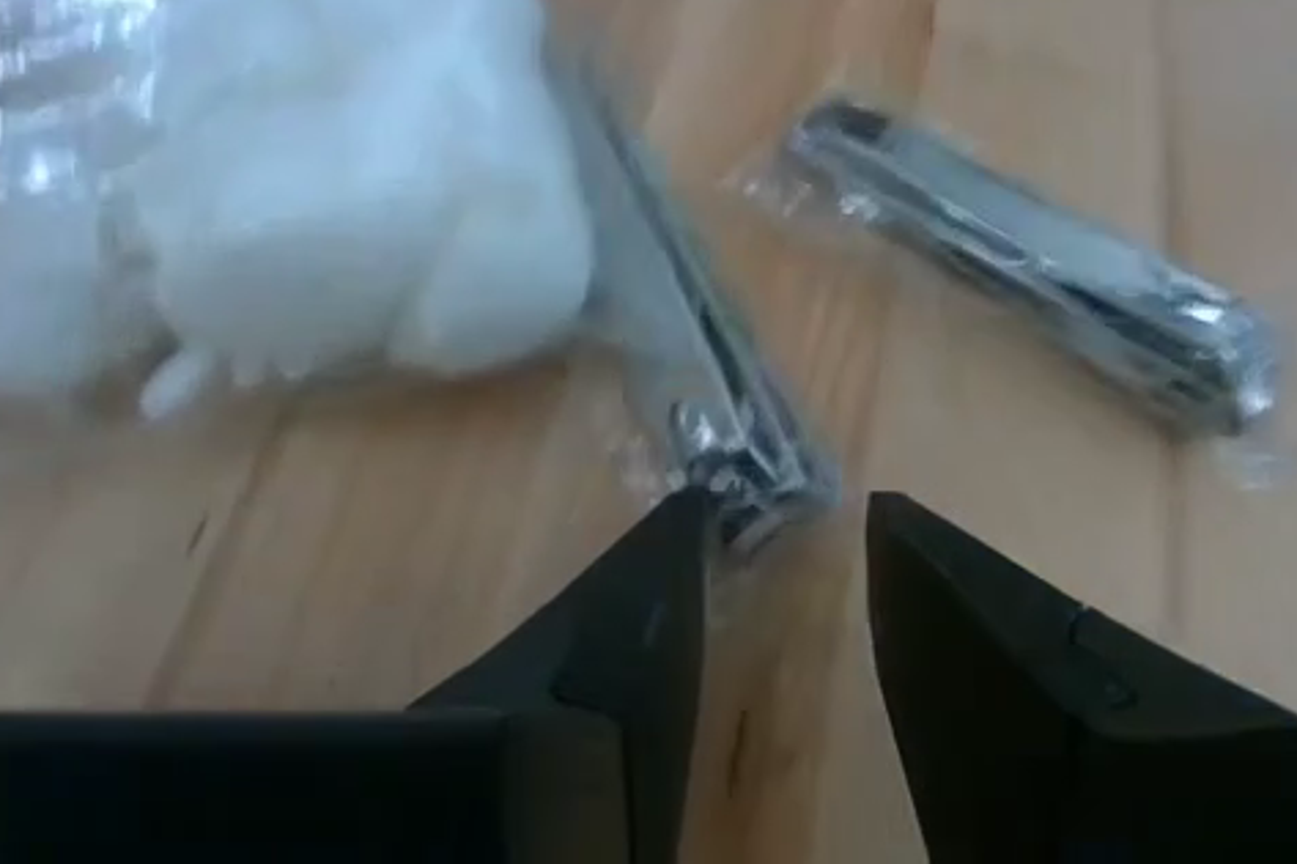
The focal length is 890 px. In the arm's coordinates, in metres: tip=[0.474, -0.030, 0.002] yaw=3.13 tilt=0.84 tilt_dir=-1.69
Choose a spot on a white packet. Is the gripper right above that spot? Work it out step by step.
White packet: pixel (272, 179)
Spot straight below the gripper: (786, 552)
Gap right in the picture ≈ -0.062 m
Gap up in the picture ≈ 0.032 m
Picture right, in the arm's axes = (cos(yaw), sin(yaw)) = (cos(3.13), sin(3.13)) = (-1.000, 0.012)
Picture up, in the arm's axes = (-sin(yaw), cos(yaw)) = (-0.012, -1.000)
Move = gap right * picture right + gap up * picture up = -0.062 * (-1.000, 0.012) + 0.032 * (-0.012, -1.000) = (0.062, -0.033) m
New position = tip + move = (0.474, -0.030) + (0.062, -0.033) = (0.536, -0.063) m
Length of the move = sqrt(0.062^2 + (-0.033)^2) = 0.070 m
Lined up (within 0.02 m)? 0.070 >= 0.02, so no
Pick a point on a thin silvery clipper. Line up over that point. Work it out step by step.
Thin silvery clipper: pixel (708, 385)
Spot straight below the gripper: (786, 552)
Gap right in the picture ≈ -0.010 m
Gap up in the picture ≈ 0.022 m
Picture right, in the arm's axes = (cos(yaw), sin(yaw)) = (cos(3.13), sin(3.13)) = (-1.000, 0.012)
Picture up, in the arm's axes = (-sin(yaw), cos(yaw)) = (-0.012, -1.000)
Move = gap right * picture right + gap up * picture up = -0.010 * (-1.000, 0.012) + 0.022 * (-0.012, -1.000) = (0.010, -0.022) m
New position = tip + move = (0.474, -0.030) + (0.010, -0.022) = (0.484, -0.052) m
Length of the move = sqrt(0.010^2 + (-0.022)^2) = 0.024 m
Lined up to begin with (within 0.02 m)? 0.024 >= 0.02, so no
